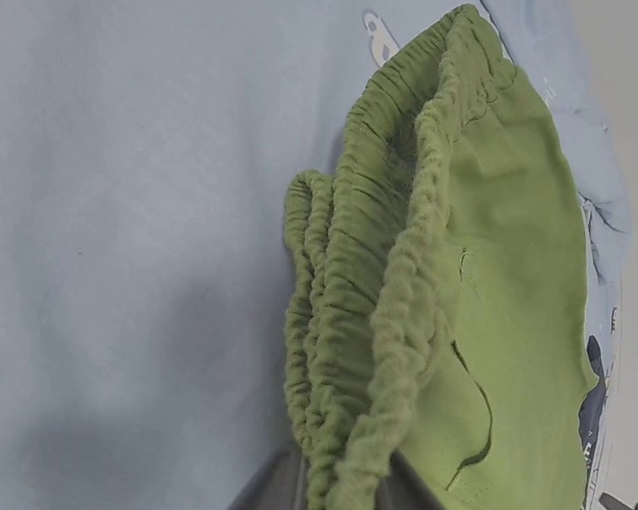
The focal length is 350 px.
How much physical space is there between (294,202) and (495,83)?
9.5 cm

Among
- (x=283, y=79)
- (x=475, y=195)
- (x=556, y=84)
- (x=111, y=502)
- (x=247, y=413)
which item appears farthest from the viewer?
(x=556, y=84)

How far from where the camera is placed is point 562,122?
43.2 centimetres

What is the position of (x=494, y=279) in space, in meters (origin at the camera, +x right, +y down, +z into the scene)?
(0.099, 0.014, 0.186)

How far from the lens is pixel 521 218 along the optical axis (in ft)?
0.564

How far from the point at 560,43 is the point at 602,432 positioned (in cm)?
95.9

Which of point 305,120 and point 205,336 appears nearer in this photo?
point 205,336

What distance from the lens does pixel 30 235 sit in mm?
69

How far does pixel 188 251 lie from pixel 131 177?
25 millimetres

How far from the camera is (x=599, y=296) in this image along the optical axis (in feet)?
2.394

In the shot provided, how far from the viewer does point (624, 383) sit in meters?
0.766

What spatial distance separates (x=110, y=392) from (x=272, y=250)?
64mm

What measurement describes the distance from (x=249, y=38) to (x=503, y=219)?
147 millimetres

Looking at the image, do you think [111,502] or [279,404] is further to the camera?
[279,404]

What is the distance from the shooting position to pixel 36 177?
2.77 inches

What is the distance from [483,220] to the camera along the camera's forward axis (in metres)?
0.169

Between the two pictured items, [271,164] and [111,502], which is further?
[271,164]

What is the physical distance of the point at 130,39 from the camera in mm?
87

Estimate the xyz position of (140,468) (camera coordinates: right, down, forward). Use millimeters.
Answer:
(-48, 57, 79)

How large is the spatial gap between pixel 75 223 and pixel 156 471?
0.068 meters

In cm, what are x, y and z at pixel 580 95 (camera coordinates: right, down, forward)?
(40.6, -25.3, 44.0)

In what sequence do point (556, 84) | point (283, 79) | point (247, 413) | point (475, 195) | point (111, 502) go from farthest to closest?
point (556, 84), point (475, 195), point (283, 79), point (247, 413), point (111, 502)

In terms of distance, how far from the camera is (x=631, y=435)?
667 millimetres
